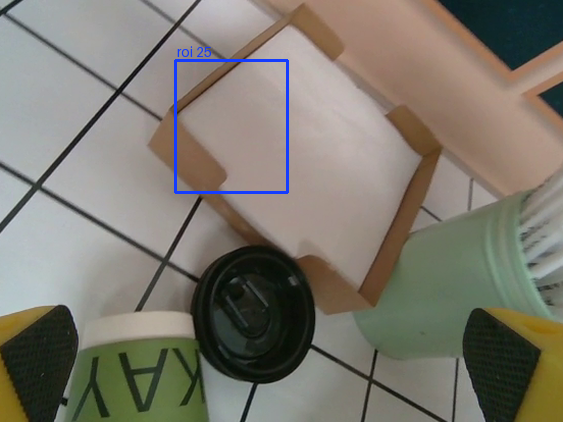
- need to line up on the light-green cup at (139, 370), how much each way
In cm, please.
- Correction is 6.2 cm left and 9.6 cm down.
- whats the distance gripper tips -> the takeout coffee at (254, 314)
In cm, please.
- The gap is 20.3 cm.
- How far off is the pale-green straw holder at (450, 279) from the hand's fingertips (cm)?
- 22.1 cm away.
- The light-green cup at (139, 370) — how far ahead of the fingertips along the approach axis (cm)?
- 6.3 cm from the fingertips.
